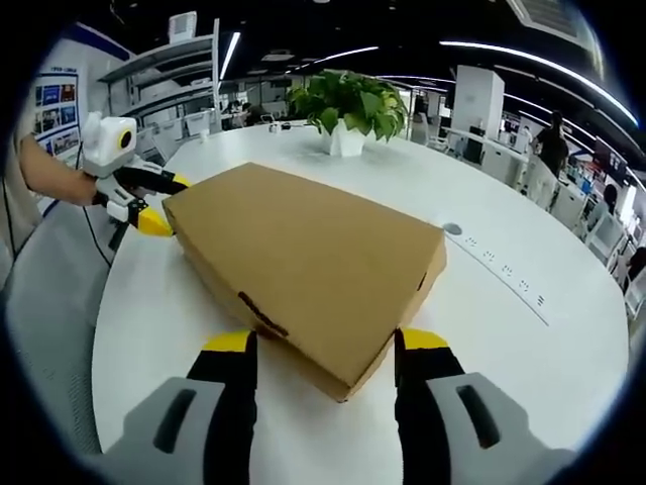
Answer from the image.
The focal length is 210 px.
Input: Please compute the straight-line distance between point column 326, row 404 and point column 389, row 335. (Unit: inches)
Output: 3.9 inches
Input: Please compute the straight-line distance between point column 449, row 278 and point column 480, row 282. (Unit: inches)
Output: 2.1 inches
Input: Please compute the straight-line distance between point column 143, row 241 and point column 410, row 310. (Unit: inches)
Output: 17.1 inches
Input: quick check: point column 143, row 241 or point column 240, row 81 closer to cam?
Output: point column 143, row 241
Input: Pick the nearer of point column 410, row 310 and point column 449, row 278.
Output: point column 410, row 310
